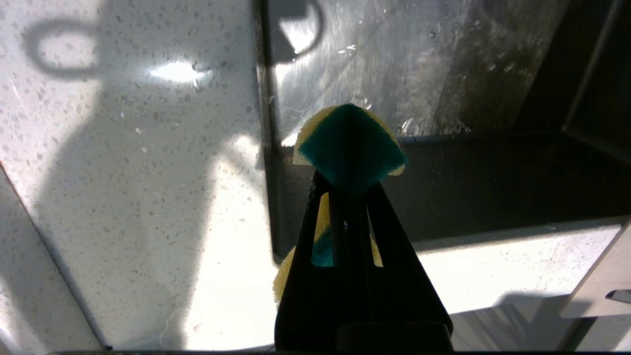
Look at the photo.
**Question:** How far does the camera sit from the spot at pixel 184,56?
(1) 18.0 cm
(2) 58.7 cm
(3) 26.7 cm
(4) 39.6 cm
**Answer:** 1

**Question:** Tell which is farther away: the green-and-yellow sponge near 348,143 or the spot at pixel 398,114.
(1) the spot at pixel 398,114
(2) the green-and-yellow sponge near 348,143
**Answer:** 1

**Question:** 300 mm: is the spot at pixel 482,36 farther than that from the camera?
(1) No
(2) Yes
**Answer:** 2

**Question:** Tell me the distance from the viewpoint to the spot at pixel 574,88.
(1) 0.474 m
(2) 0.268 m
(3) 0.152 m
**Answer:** 1

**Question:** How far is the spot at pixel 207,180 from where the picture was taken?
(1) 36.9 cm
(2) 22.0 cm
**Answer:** 2

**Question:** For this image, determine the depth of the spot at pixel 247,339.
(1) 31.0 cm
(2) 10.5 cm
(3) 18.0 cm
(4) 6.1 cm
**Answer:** 1

